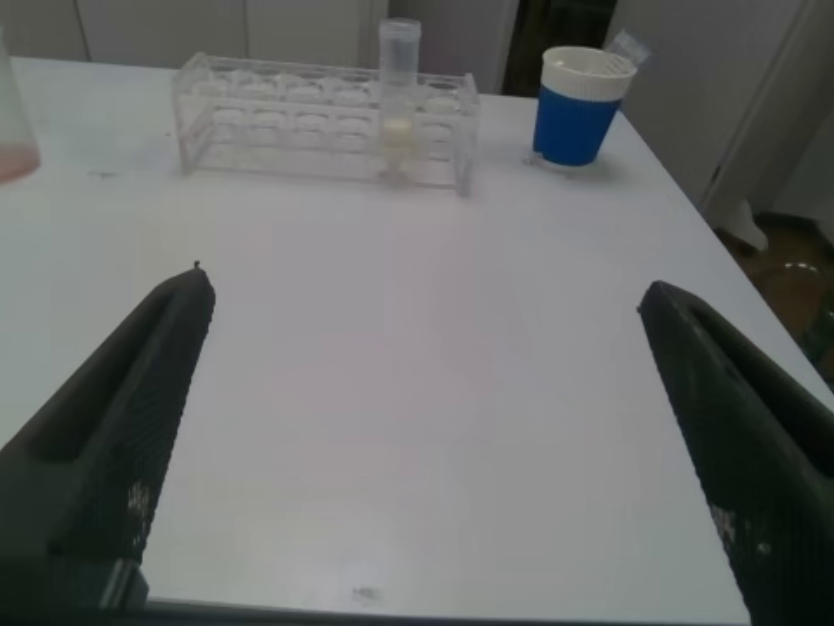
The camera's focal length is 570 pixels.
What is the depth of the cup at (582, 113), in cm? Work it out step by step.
Real size ≈ 10.1 cm
Edges: (577, 166), (590, 49)
Apparent size = √((590 − 577)² + (166 − 49)²) = 118 px
Depth = focal length × real size ÷ apparent size = 570 × 10.1 ÷ 118 = 48.8 cm
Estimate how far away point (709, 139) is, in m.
1.48
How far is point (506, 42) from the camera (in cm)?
115.5
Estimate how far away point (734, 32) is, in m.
1.32
